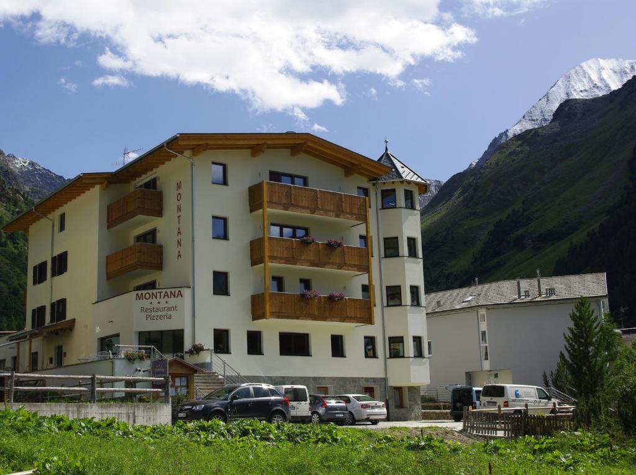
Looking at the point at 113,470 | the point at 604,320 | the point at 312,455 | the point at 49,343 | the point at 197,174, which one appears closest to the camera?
the point at 113,470

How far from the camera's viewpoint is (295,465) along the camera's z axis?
1611 centimetres

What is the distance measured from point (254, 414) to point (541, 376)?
3909 centimetres

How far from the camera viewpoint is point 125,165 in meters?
45.5

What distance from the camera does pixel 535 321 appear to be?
213ft

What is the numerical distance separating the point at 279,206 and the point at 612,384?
2078 centimetres

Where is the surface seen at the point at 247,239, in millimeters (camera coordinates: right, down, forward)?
(-3760, 116, 43781)

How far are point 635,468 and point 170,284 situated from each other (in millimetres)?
28065

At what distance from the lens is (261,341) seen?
1695 inches

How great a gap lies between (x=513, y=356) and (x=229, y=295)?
1211 inches

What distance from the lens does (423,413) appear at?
48.8m

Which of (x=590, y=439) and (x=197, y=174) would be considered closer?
(x=590, y=439)

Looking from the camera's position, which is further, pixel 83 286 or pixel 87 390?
pixel 83 286

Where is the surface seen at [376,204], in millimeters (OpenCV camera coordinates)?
(3562, -2000, 50344)

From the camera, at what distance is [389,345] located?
48.4 meters

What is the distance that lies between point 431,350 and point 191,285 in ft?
107

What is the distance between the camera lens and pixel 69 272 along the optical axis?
4925cm

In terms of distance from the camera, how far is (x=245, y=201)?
44.1 meters

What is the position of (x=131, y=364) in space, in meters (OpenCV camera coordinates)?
(-8.48, 5.79, 37.41)

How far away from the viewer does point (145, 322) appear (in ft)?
135

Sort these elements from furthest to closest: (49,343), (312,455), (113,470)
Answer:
(49,343) > (312,455) > (113,470)

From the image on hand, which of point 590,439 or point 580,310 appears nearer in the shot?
point 590,439

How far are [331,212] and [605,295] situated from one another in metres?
29.2
